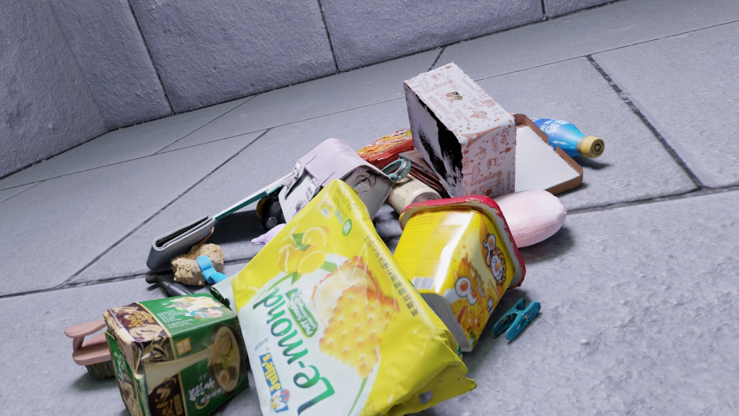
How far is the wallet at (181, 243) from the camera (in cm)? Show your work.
Edges: (148, 268), (210, 216)
Physical span ≈ 12.9 cm
Span in the image = sqrt((210 - 148)^2 + (268 - 216)^2) = 81 px
Focal length ≈ 530 px
Depth = focal length * physical span / span in the image = 530 * 12.9 / 81 = 84.4 cm
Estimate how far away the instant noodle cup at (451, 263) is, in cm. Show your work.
Edges: (402, 210), (486, 323)
Physical span ≈ 13.6 cm
Span in the image = sqrt((486 - 402)^2 + (323 - 210)^2) = 141 px
Depth = focal length * physical span / span in the image = 530 * 13.6 / 141 = 51.1 cm
